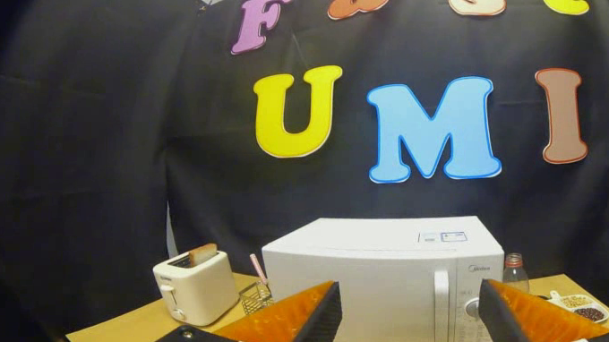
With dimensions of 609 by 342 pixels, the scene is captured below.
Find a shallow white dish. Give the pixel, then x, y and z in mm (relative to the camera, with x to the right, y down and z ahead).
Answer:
(579, 303), at (527, 337, 344)

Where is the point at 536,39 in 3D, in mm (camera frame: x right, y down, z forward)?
(595, -438, 545)

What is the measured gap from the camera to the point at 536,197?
1.816ft

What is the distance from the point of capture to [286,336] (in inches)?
3.91

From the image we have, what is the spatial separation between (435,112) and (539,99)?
0.941ft

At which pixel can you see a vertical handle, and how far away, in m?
[441, 308], 0.357 m

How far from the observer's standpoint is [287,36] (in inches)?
37.68

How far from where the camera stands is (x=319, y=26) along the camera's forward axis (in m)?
0.90

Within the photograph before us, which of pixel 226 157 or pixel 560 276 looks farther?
pixel 226 157

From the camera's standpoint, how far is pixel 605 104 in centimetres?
44.2

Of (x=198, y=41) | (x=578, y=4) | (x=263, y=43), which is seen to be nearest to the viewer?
(x=578, y=4)

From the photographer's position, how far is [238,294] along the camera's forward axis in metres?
0.75

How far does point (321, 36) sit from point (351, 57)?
163 millimetres

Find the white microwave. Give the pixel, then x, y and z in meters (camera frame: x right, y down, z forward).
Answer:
(381, 283), at (0.104, 0.193, 0.399)

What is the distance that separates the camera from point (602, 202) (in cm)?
44.9

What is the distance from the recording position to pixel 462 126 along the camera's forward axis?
2.131 ft

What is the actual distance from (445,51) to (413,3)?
24.2 centimetres

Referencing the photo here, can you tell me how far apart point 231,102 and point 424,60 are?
2.207 feet

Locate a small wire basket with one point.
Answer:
(255, 297)

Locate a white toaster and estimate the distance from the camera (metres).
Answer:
(195, 286), 0.586 metres

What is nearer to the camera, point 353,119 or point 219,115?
point 353,119

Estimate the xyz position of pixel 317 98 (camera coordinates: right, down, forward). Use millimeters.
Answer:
(30, -249, 867)

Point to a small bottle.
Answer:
[515,271]
